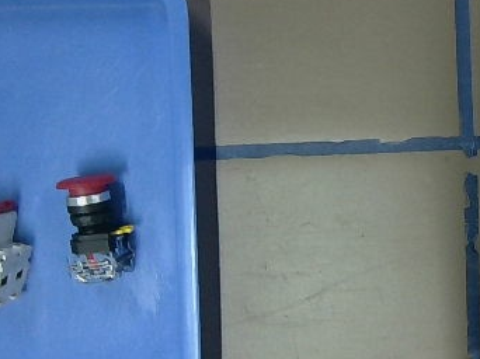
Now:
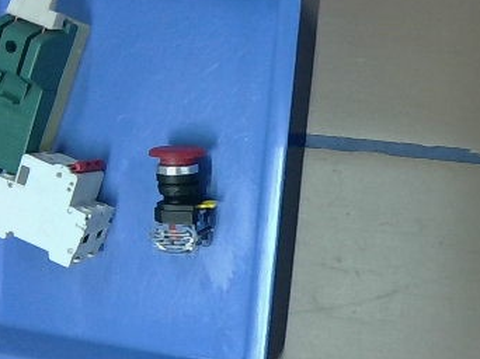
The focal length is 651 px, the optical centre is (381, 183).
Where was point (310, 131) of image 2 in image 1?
[219, 142]
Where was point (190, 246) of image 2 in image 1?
[110, 273]
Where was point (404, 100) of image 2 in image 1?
[307, 100]
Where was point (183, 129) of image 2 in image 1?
[90, 158]
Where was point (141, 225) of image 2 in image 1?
[61, 259]
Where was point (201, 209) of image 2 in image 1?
[117, 235]
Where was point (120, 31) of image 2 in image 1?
[13, 67]
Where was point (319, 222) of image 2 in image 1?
[240, 231]
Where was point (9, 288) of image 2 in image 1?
out of view
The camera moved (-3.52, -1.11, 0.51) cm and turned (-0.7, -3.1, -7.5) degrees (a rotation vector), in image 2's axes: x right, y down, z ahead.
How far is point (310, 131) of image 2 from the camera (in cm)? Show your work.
Match in image 1: (219, 142)
Lens distortion: small
Without the rotation = (219, 142) rotated by (0.7, 3.1, 7.5) degrees = (263, 116)
Shift in x = 263 − 310 = -47 px
Pixels from centre = 263 − 381 = -118 px
Depth = (focal length × move right − pixels from centre × move ahead) ÷ shift = (651 × (-3.52) − (-118) × 0.51) ÷ (-47) = (-2291.52 − (-60.18)) ÷ (-47) = -2231.34 ÷ (-47) = 47.5 cm
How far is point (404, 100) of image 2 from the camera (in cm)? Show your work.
Match in image 1: (307, 100)
Lens distortion: small
Without the rotation = (307, 100) rotated by (0.7, 3.1, 7.5) degrees = (354, 86)
Shift in x = 354 − 404 = -50 px
Pixels from centre = 354 − 381 = -27 px
Depth = (focal length × move right − pixels from centre × move ahead) ÷ shift = (651 × (-3.52) − (-27) × 0.51) ÷ (-50) = (-2291.52 − (-13.77)) ÷ (-50) = -2277.75 ÷ (-50) = 45.6 cm
